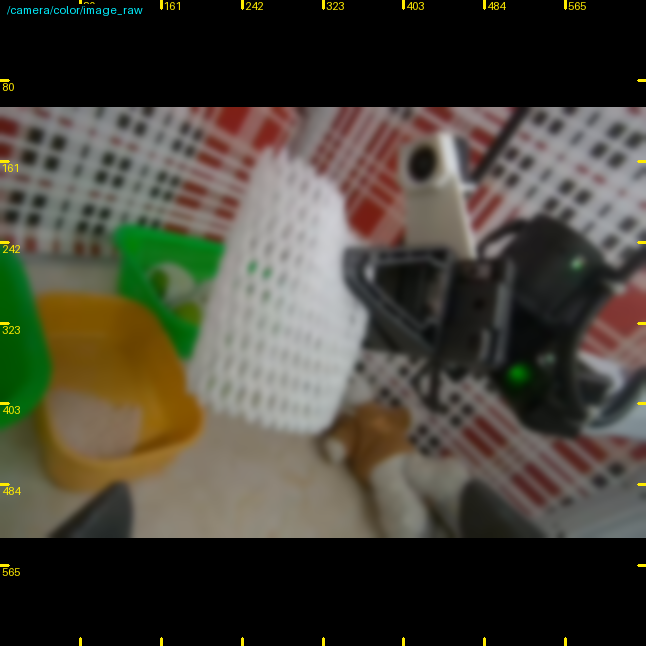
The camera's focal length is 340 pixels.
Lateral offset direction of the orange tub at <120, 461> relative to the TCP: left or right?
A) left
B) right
A

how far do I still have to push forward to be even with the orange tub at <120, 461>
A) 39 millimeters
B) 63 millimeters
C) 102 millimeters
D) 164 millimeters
D

